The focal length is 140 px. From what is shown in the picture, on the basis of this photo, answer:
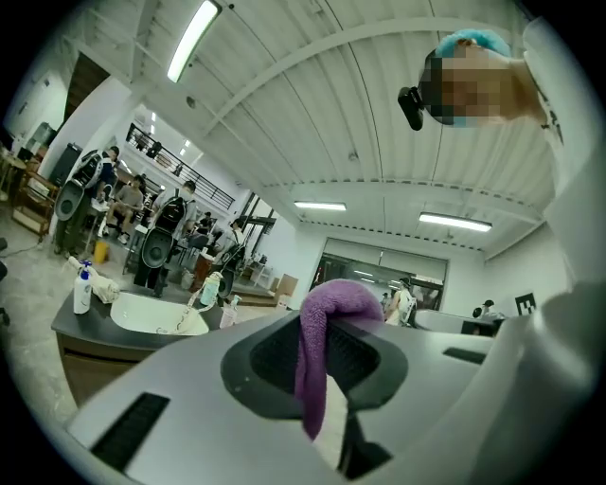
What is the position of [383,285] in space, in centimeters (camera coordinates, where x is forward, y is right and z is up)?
(341.0, 206.1, -114.0)

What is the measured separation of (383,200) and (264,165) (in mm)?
2325

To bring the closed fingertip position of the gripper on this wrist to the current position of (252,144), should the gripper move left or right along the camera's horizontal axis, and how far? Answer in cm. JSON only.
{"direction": "left", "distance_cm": 94.0}

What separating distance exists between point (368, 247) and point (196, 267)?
424.0 centimetres

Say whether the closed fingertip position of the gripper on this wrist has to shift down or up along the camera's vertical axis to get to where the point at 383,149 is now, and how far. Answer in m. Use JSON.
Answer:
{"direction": "up", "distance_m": 1.217}

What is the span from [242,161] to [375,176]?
2636 mm

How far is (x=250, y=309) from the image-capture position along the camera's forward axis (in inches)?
115.69

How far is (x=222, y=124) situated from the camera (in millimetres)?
1798

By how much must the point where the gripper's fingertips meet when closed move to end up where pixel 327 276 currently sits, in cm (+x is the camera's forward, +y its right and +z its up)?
(411.5, 64.8, -96.9)

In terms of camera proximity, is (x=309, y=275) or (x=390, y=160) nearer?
(x=390, y=160)

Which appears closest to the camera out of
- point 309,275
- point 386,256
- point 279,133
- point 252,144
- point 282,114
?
point 282,114

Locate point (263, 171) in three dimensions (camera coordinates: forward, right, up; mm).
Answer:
(2896, -913, 1545)

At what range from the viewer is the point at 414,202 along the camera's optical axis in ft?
6.808

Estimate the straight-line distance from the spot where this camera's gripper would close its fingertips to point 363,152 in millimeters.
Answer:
2131

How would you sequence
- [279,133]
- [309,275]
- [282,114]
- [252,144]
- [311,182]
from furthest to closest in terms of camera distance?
[309,275], [311,182], [252,144], [279,133], [282,114]

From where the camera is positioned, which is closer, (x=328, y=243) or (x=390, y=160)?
(x=390, y=160)

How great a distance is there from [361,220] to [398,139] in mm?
2288

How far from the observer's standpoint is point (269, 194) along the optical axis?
371.0cm

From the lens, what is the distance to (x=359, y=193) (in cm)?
228.8

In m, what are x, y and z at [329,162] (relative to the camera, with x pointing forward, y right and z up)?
(2.069, 0.372, 1.256)

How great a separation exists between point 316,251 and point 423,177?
11.047 feet

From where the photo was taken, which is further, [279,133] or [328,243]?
[328,243]

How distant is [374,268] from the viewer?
365.8cm

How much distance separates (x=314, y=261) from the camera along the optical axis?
434.5cm

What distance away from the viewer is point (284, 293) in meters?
4.270

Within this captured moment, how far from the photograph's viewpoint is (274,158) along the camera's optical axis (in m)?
2.385

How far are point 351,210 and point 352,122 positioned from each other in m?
2.055
